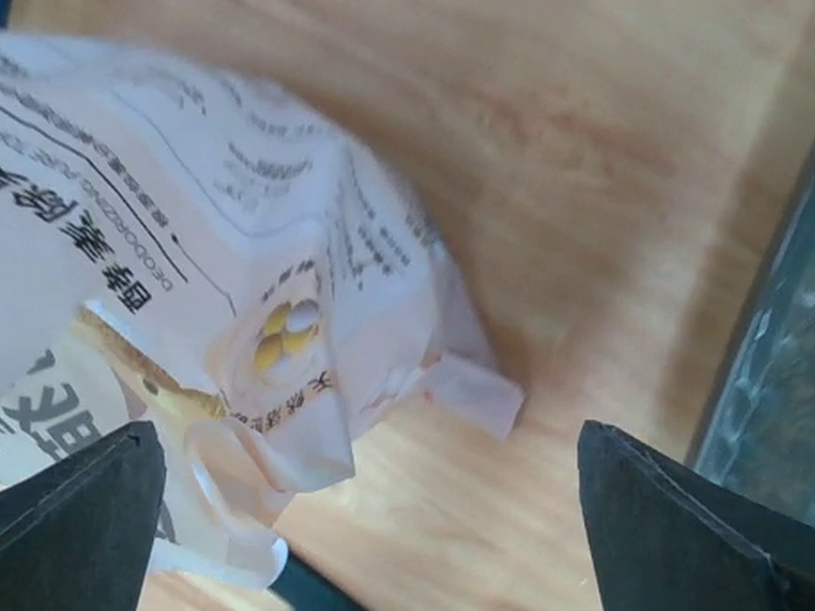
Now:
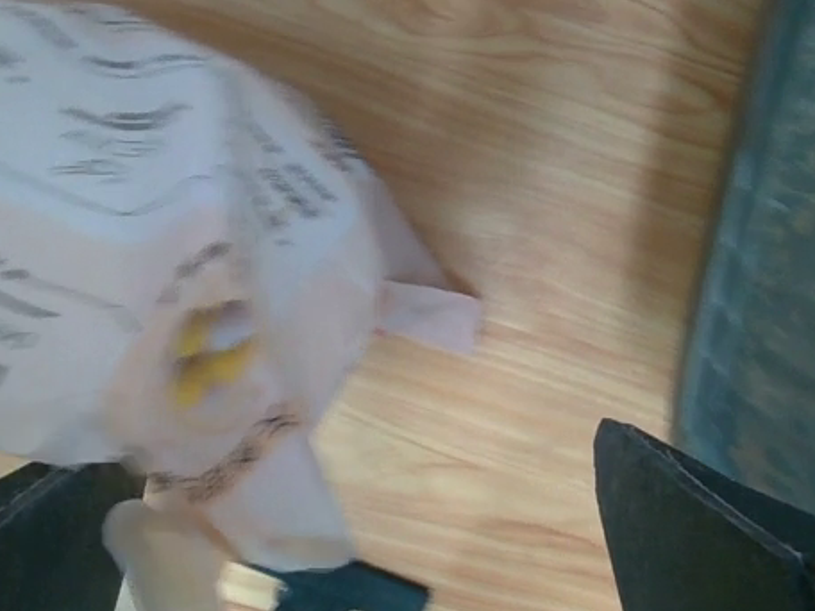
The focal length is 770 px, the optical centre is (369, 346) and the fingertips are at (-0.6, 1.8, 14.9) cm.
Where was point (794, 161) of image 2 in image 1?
out of view
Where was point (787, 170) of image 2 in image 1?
[807, 304]
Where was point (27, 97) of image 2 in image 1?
[206, 126]
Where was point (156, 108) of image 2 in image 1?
[291, 163]
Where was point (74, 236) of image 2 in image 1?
[215, 240]
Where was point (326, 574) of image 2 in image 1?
[334, 608]
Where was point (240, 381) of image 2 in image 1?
[302, 353]
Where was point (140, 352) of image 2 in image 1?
[240, 327]
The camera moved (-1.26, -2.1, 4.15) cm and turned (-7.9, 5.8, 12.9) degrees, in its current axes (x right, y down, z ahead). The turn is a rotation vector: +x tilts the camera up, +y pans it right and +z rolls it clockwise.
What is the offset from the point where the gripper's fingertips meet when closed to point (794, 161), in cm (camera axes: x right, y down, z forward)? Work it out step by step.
Same point in image 1: out of view, so can't triangulate
Estimated depth: about 20.7 cm
Right of the camera: about 11.6 cm
Down from the camera: about -5.0 cm
Offset = (right, down, depth) - fingertips = (11.6, -5.0, 20.7) - (-0.6, 1.8, 14.9) = (12.2, -6.8, 5.8) cm
Would closing now pinch that exact spot? no
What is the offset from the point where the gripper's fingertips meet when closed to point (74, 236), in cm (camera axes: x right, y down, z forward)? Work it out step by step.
Same point in image 1: (215, 240)
Lens distortion: small
Corrected for the turn = (215, 240) rotated by (7.9, -5.8, -12.9) degrees = (94, 174)
Parallax in y = 174 - 236 = -62 px
Pixels from centre = 174 - 346 = -172 px
Depth = (focal length * move down - pixels from centre * move ahead) / parallax = (770 * (-2.1) - (-172) * 4.15) / (-62) = (-1617 - (-713.8)) / (-62) = -903.2 / (-62) = 14.6 cm
Right of the camera = (x - centre x) * depth / focal length = (74 - 369) * 14.6 / 770 = -5.6 cm
Down from the camera = (y - centre y) * depth / focal length = (236 - 346) * 14.6 / 770 = -2.1 cm
Offset = (right, down, depth) - fingertips = (-5.6, -2.1, 14.6) - (-0.6, 1.8, 14.9) = (-5.0, -3.9, -0.3) cm
Would closing now pinch that exact spot? no
